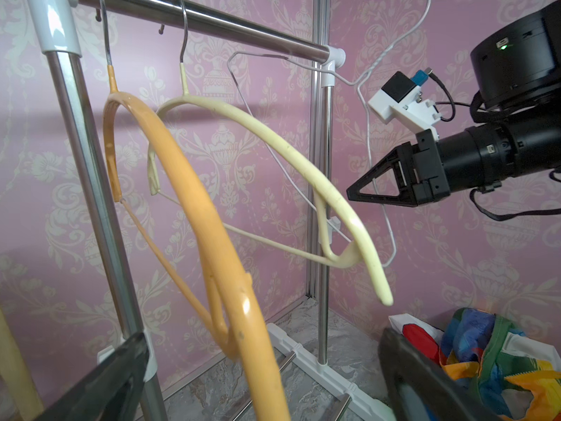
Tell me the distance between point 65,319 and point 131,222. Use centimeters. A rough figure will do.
21 cm
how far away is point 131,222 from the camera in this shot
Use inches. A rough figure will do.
18 in
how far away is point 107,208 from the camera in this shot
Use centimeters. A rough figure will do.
19 cm
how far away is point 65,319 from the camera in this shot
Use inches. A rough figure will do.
17 in
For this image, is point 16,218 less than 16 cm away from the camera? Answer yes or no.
No
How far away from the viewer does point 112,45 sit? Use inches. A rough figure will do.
15 in
